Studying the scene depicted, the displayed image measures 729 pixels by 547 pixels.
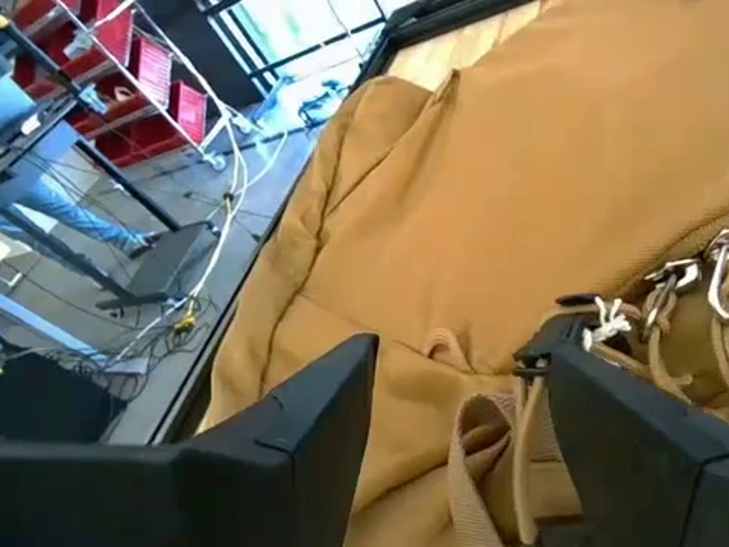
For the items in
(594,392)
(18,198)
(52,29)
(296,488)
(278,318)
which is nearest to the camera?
(296,488)

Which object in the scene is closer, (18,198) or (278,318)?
(278,318)

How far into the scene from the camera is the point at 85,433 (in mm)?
2136

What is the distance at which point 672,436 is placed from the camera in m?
0.059

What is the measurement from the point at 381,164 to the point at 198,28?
3600 mm

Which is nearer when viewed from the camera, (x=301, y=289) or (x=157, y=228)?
(x=301, y=289)

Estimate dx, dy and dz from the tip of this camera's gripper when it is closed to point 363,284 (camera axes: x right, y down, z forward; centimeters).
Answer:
(-2.1, -1.4, 14.7)

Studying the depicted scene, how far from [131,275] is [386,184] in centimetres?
290.3

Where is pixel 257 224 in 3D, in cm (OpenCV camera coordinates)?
(-58.1, -27.2, 279.2)

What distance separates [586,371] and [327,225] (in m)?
0.235

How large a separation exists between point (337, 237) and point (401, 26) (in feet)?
1.485

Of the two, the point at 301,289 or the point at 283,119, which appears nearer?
the point at 301,289

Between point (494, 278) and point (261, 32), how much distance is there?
354.2 centimetres

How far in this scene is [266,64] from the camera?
3.447 m

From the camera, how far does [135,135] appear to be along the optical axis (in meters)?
3.524

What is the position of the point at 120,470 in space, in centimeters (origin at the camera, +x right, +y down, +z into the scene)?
(-1.7, 1.4, 3.6)

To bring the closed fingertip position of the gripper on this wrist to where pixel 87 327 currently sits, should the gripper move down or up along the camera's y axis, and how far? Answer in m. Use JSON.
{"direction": "down", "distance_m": 0.253}

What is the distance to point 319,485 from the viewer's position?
0.063 meters

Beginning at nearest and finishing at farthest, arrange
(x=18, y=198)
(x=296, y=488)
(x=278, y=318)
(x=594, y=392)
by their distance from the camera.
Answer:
(x=296, y=488) < (x=594, y=392) < (x=278, y=318) < (x=18, y=198)

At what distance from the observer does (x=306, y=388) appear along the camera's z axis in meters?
0.078

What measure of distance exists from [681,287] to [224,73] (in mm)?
3824

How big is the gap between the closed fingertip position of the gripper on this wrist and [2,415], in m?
2.345

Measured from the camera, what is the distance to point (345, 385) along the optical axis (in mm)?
80

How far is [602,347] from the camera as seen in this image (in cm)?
13.9

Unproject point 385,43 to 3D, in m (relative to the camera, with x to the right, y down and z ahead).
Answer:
(0.027, -0.287, 0.614)

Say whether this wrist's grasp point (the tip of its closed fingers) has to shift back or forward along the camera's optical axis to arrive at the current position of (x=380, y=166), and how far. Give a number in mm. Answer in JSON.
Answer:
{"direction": "forward", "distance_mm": 192}

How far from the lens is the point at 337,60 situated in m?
3.290
